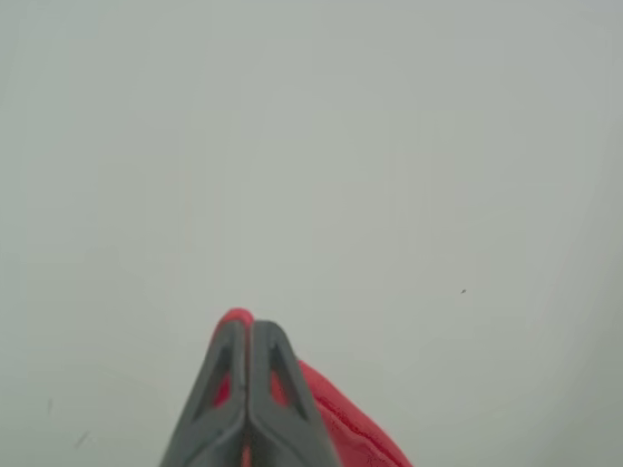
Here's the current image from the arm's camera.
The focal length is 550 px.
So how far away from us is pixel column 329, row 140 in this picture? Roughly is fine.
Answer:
The depth is 0.46 m.
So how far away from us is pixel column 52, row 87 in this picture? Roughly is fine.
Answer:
The depth is 0.36 m.
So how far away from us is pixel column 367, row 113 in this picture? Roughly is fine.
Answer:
The depth is 0.47 m.
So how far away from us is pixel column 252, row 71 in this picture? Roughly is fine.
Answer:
The depth is 0.42 m.
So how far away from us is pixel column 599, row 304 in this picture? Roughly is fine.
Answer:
The depth is 0.68 m.
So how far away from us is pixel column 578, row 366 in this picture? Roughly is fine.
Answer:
The depth is 0.70 m.
